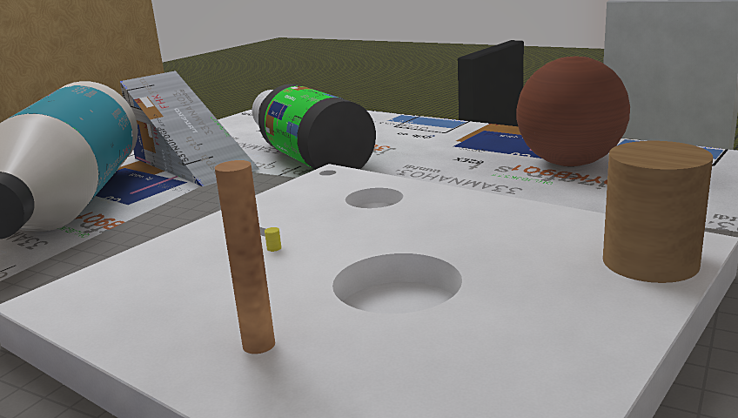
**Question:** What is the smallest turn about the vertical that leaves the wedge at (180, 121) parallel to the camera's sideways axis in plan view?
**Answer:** roughly 48 degrees

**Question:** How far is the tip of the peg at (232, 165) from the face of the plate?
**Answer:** roughly 6.2 cm

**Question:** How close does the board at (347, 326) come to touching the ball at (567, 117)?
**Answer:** roughly 7.8 cm

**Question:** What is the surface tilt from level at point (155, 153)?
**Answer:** roughly 90 degrees

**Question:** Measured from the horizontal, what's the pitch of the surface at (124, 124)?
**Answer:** roughly 80 degrees

